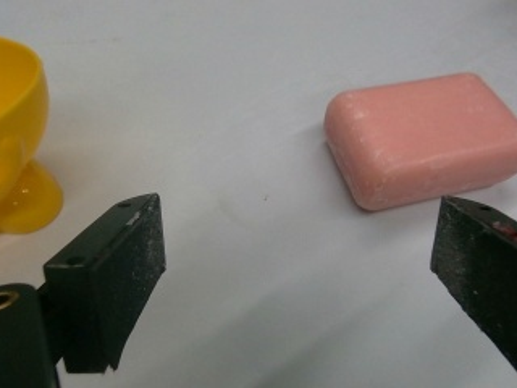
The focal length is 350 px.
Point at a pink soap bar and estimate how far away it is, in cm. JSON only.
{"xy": [430, 141], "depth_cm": 14.1}
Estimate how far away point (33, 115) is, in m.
0.118
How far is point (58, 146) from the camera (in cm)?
17.3
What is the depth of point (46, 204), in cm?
14.6
